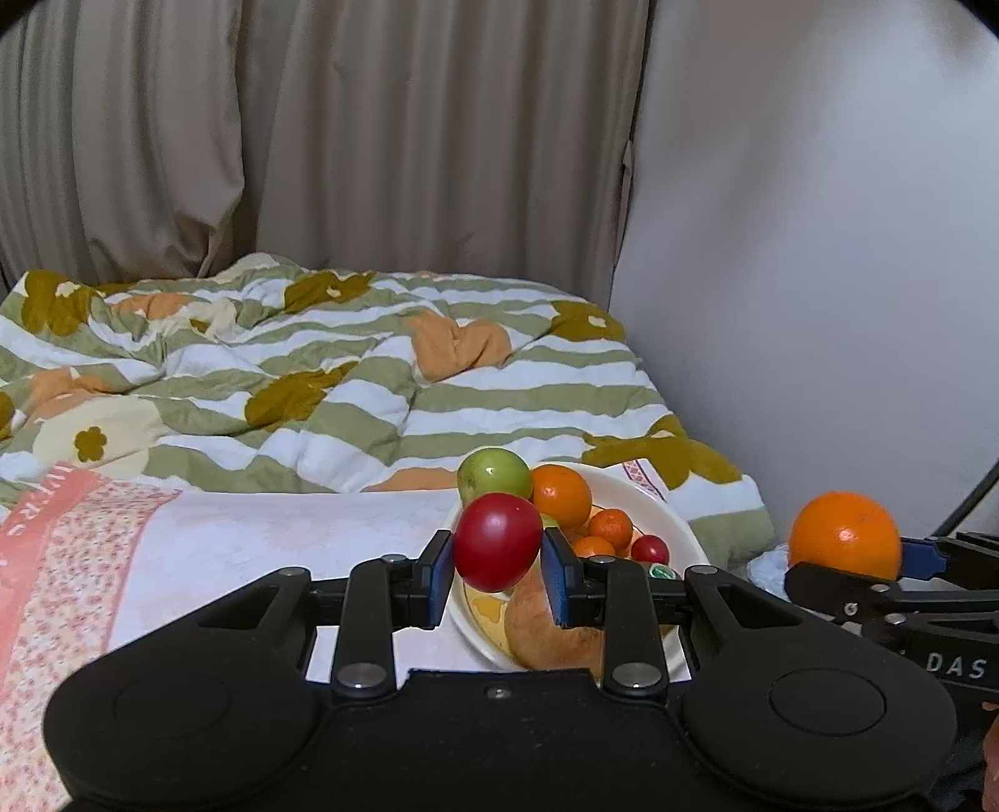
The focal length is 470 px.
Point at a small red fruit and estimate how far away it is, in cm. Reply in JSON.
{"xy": [497, 534], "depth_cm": 14.1}
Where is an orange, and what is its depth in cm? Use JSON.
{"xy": [841, 531], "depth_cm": 14.7}
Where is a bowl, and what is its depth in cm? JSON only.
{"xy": [615, 495], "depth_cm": 38.5}
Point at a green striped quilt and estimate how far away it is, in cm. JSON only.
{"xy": [279, 376], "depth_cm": 78.7}
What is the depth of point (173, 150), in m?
0.826
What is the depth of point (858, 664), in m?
0.052
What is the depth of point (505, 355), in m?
0.927
